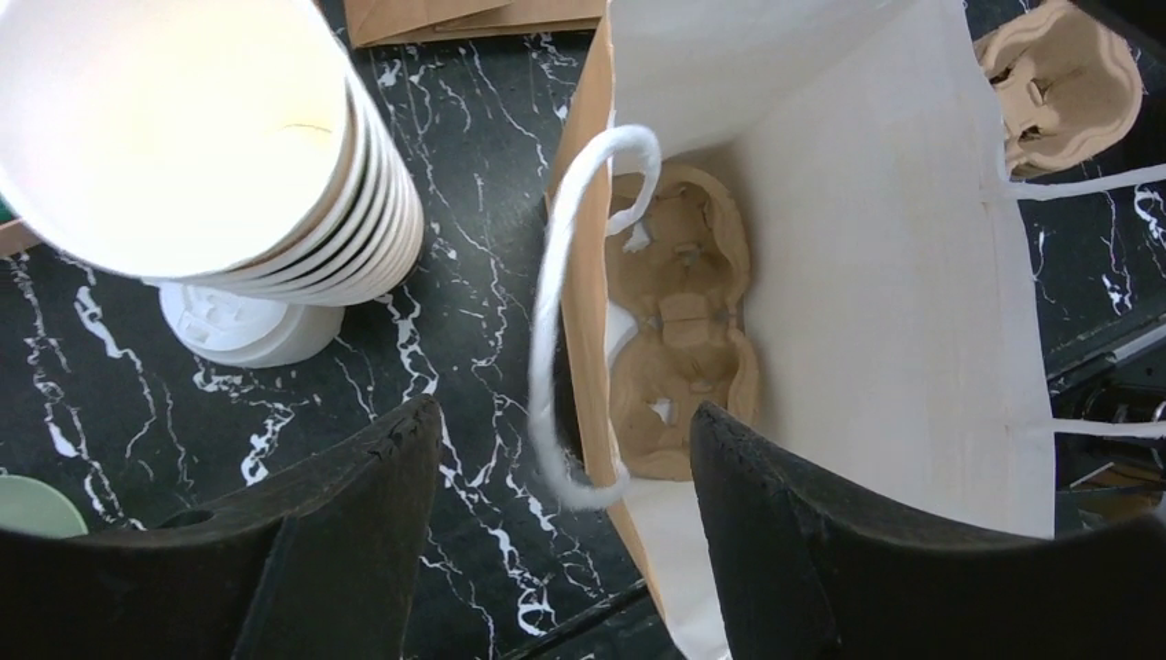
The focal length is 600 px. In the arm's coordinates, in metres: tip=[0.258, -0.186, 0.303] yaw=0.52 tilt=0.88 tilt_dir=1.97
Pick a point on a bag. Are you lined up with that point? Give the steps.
Bag: at (816, 96)
Spot straight below the gripper: (514, 356)
Error right in the image ≈ 0.129 m
Error up in the image ≈ 0.124 m
Image right, in the arm's axes = (cos(yaw), sin(yaw)) = (cos(0.52), sin(0.52)) = (0.868, 0.497)
Image up, in the arm's axes = (-sin(yaw), cos(yaw)) = (-0.497, 0.868)
Move = error right * image right + error up * image up = 0.129 * (0.868, 0.497) + 0.124 * (-0.497, 0.868) = (0.050, 0.172) m
New position = tip + move = (0.258, -0.186) + (0.050, 0.172) = (0.308, -0.014) m
Distance to move = sqrt(0.050^2 + 0.172^2) = 0.179 m
Lined up (within 0.02 m)? 0.179 >= 0.02, so no
